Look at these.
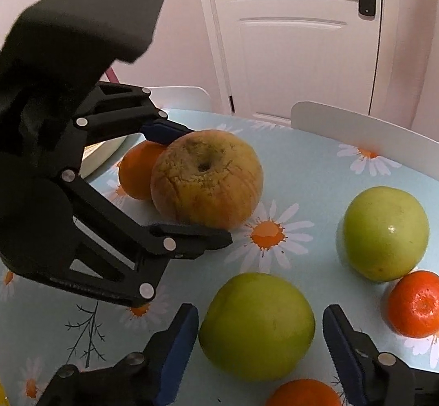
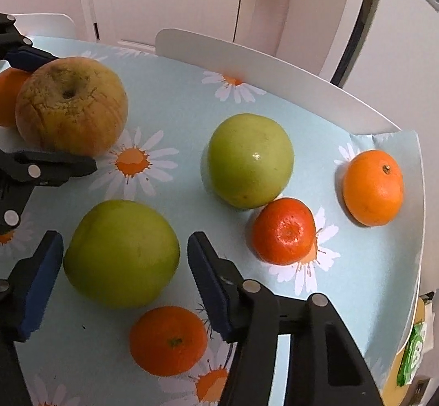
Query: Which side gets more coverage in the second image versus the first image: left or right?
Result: right
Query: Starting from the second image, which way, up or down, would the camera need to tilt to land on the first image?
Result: up
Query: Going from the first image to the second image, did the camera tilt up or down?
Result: down
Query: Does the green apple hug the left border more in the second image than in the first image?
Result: yes
